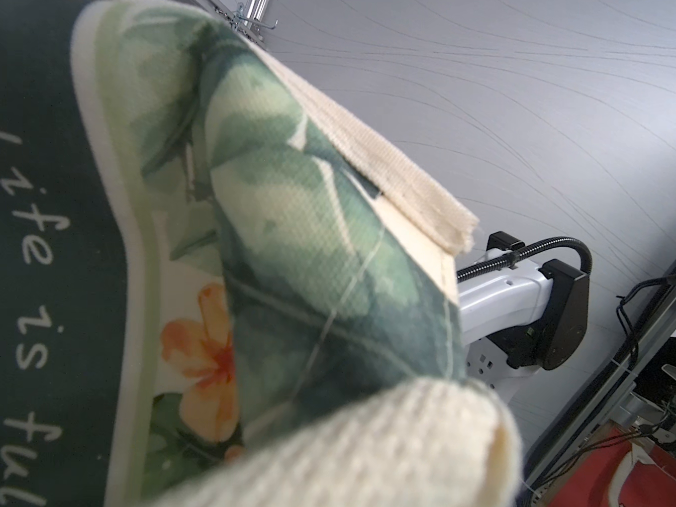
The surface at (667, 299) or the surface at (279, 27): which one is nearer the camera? The surface at (667, 299) is closer to the camera.
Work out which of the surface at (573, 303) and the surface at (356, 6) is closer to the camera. The surface at (573, 303) is nearer.
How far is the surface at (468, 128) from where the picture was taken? 702 mm, roughly.
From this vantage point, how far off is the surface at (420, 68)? Close to 717 mm.
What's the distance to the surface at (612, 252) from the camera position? It's 647 mm away.
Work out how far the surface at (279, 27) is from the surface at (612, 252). The distance is about 826 mm.
